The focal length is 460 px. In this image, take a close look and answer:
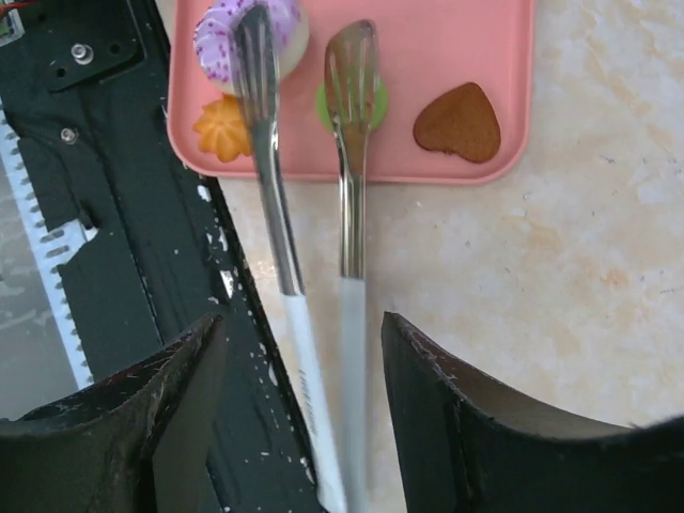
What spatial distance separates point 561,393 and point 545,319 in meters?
0.046

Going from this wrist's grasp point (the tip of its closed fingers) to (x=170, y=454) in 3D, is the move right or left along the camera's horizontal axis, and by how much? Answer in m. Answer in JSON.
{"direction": "left", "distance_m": 0.021}

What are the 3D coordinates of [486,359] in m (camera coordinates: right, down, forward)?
(0.088, 0.063, 0.288)

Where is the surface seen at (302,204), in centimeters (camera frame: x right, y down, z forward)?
(-2.5, -3.3, 29.5)

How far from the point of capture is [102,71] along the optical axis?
0.958 ft

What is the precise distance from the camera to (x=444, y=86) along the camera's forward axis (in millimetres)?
288

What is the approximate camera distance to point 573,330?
28.6cm

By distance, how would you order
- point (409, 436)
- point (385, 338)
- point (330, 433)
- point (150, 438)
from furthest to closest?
point (330, 433) → point (385, 338) → point (409, 436) → point (150, 438)

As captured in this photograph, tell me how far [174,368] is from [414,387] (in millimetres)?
53

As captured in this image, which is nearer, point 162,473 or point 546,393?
point 162,473

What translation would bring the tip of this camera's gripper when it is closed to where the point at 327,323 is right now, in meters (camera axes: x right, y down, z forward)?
(0.003, 0.021, 0.145)

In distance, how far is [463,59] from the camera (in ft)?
0.945

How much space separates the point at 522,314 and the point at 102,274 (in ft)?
0.878

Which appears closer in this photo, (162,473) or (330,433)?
(162,473)

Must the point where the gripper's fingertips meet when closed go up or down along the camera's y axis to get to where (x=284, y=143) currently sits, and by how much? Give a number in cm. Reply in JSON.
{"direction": "up", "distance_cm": 9.3}

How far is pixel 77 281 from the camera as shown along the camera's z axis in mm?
293

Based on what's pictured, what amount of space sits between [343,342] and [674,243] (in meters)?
0.207

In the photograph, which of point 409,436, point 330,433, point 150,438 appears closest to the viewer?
point 150,438

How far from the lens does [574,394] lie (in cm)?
28.5

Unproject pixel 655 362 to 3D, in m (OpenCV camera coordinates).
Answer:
(0.187, 0.063, 0.283)

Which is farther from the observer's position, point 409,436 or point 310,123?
point 310,123

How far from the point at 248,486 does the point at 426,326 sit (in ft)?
0.501

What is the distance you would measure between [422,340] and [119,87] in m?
0.280

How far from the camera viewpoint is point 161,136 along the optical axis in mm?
297

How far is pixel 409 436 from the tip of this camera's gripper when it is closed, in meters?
0.052

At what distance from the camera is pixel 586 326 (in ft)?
0.937

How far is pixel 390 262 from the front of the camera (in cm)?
29.2
